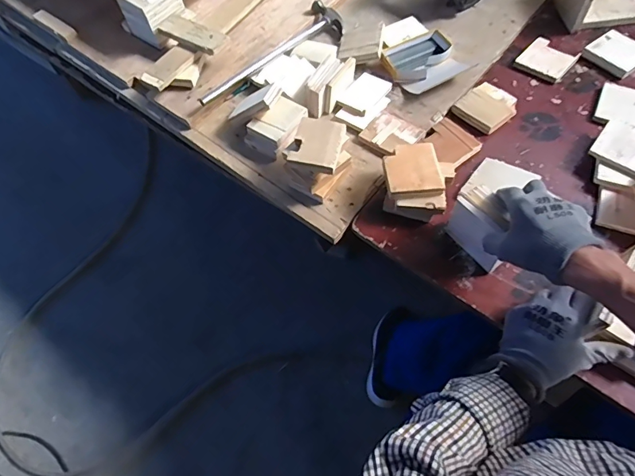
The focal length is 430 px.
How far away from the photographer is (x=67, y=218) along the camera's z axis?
4.831 feet

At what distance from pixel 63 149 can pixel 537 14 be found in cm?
152.2

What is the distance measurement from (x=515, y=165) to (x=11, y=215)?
157.3 cm

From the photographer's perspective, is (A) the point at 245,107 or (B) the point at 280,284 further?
(B) the point at 280,284

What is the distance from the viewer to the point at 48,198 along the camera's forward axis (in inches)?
58.28

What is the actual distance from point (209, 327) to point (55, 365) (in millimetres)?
433

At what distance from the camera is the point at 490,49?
864mm

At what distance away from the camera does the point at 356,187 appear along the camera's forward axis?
2.328 feet

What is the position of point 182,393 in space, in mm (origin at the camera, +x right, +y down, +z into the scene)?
(-389, 449, 1216)

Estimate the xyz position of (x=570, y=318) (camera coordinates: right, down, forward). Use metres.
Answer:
(0.299, 0.096, 0.515)

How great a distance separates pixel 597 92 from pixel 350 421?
0.893 m

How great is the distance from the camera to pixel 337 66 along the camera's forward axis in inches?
29.89

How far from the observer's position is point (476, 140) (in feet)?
2.390

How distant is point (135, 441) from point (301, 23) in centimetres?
110.8

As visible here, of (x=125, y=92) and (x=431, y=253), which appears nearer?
(x=431, y=253)

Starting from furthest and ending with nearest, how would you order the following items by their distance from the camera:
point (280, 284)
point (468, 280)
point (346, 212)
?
point (280, 284) → point (346, 212) → point (468, 280)

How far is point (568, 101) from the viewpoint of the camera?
785mm

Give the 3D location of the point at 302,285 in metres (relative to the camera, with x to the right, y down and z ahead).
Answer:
(-0.048, 0.150, 1.343)

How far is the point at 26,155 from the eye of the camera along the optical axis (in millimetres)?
1526

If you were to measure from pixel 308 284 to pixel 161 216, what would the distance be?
0.602 meters

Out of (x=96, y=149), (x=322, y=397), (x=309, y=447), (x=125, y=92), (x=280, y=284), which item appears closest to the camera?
(x=125, y=92)

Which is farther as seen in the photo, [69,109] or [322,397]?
[69,109]

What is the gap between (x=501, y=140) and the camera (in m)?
0.747
